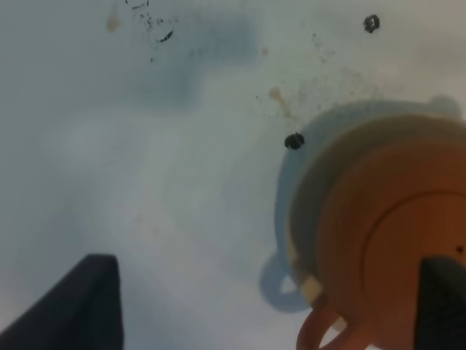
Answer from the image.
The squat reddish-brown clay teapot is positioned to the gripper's right.
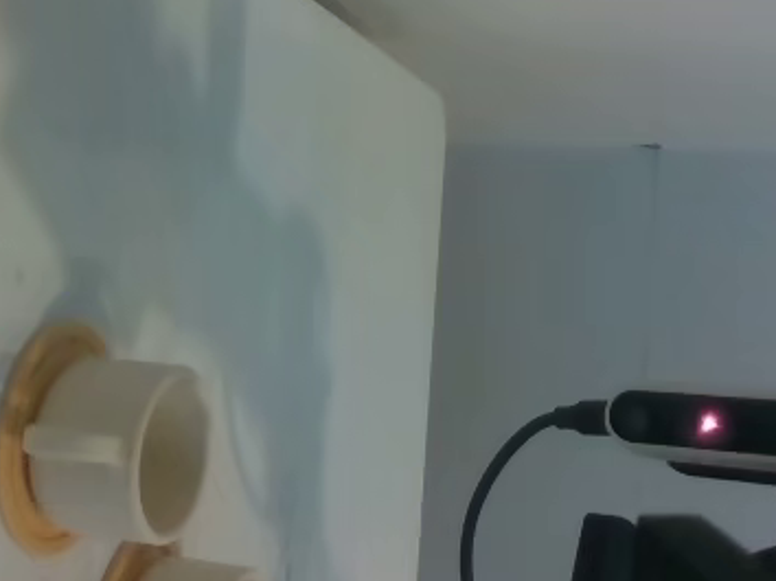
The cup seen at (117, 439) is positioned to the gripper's left.
